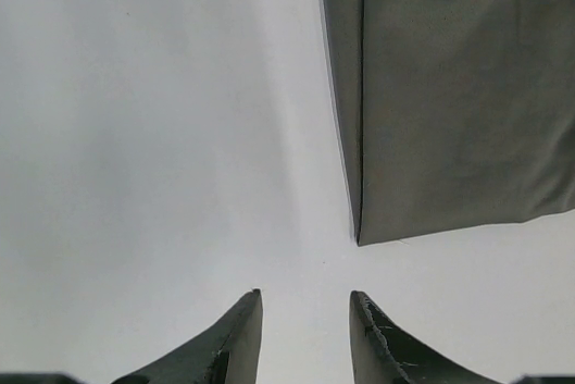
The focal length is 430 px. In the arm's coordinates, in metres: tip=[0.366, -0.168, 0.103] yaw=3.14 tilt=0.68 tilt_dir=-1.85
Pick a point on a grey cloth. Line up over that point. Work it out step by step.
Grey cloth: pixel (495, 103)
Going straight down, the gripper lands at: (270, 245)
Offset right in the image ≈ 0.123 m
Offset up in the image ≈ 0.076 m
Image right, in the arm's axes = (cos(yaw), sin(yaw)) = (cos(3.14), sin(3.14)) = (-1.000, 0.002)
Image up, in the arm's axes = (-sin(yaw), cos(yaw)) = (-0.002, -1.000)
Move = offset right × image right + offset up × image up = 0.123 × (-1.000, 0.002) + 0.076 × (-0.002, -1.000) = (-0.123, -0.076) m
New position = tip + move = (0.366, -0.168) + (-0.123, -0.076) = (0.243, -0.244) m
Distance to move = √((-0.123)² + (-0.076)²) = 0.145 m
Lined up already (within 0.02 m)? 0.145 ≥ 0.02, so no
